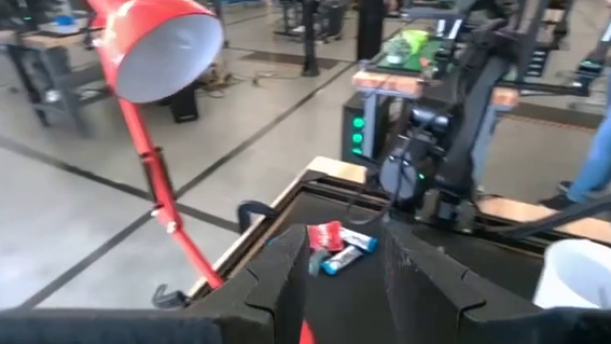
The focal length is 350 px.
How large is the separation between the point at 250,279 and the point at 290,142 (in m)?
3.018

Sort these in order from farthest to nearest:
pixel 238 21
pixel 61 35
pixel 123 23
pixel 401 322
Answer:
1. pixel 238 21
2. pixel 61 35
3. pixel 123 23
4. pixel 401 322

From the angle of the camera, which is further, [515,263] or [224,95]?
[224,95]

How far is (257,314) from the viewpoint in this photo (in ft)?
0.182

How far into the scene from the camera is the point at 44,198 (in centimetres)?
246.9

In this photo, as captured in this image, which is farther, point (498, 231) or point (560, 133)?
point (560, 133)

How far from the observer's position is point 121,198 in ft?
8.010

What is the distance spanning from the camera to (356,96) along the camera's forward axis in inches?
100.36

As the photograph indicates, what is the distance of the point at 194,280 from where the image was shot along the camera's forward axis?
1.790 m

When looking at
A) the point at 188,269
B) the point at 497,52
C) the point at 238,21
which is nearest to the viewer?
the point at 497,52

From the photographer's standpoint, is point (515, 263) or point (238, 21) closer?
point (515, 263)

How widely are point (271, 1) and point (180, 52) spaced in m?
6.342

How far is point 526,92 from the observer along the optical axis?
1.599m

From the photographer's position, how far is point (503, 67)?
644mm

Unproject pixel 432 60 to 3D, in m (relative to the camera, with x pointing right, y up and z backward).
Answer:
(0.668, 0.582, -1.821)

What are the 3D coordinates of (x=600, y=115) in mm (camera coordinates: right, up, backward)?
(2919, 554, -3331)

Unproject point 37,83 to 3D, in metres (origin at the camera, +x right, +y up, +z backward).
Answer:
(-2.548, 0.837, -3.387)

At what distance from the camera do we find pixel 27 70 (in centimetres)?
334.7

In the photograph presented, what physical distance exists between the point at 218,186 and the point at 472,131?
210.2 cm

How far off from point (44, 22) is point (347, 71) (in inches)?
131.19

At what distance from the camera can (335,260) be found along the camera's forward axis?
2.332 ft

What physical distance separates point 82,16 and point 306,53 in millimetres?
2586

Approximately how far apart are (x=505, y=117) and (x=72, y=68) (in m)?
4.187
